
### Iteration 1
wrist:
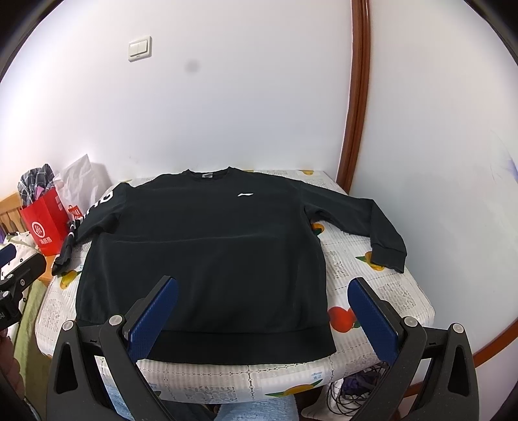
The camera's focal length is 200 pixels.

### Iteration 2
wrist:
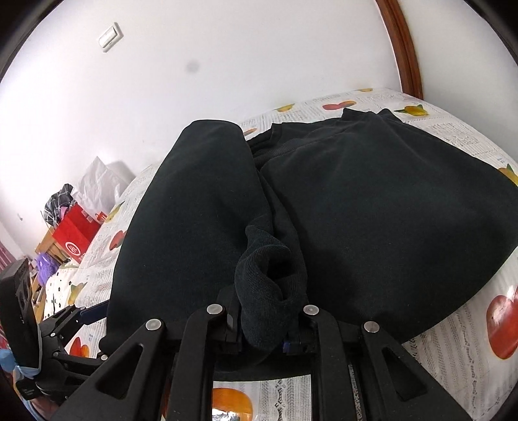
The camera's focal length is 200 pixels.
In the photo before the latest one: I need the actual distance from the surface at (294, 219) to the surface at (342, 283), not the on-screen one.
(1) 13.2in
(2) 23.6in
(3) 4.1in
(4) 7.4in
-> 4
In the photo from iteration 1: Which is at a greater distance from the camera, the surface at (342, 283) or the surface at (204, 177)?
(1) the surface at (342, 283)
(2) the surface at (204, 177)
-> 2
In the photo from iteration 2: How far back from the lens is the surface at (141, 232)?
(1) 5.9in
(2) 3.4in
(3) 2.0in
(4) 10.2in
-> 1
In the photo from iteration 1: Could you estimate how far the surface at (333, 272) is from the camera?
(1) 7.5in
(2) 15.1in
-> 2
